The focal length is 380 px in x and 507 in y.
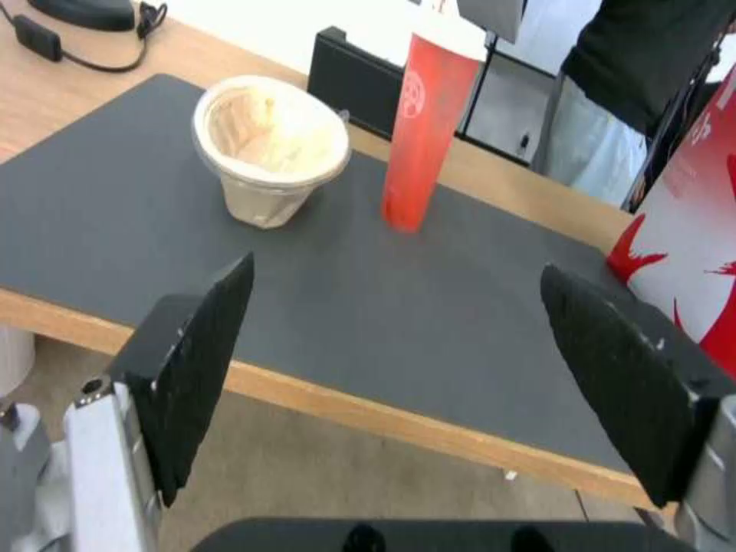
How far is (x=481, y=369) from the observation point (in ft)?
1.142

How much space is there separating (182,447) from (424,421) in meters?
0.228

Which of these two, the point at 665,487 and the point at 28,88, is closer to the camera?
the point at 665,487

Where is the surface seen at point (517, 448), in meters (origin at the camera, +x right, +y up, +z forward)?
(0.121, -0.103, 0.301)

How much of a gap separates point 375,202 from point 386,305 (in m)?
0.169

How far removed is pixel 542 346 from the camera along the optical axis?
40.4 centimetres

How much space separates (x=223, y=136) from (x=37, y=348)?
42.04 inches

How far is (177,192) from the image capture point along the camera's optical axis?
375 millimetres

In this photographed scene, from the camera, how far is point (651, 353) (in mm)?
84

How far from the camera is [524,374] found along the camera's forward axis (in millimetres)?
363

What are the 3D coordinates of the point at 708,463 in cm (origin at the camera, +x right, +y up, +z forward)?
(6.7, -2.8, 7.4)

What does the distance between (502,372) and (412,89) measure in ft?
0.783

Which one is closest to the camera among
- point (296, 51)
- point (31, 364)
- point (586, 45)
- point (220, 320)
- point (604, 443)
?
point (220, 320)

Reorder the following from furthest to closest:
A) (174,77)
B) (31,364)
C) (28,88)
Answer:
(31,364)
(174,77)
(28,88)

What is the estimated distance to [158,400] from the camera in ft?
0.252

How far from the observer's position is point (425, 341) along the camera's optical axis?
350 mm

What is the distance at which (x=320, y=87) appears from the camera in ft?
2.222

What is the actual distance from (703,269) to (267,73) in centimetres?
73.9

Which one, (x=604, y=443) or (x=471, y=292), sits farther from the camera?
(x=471, y=292)

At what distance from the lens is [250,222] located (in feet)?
1.239

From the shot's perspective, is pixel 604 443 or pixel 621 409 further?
pixel 604 443

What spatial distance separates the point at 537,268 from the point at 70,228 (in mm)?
533

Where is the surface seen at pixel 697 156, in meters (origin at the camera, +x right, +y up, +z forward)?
(0.427, 0.118, 0.480)
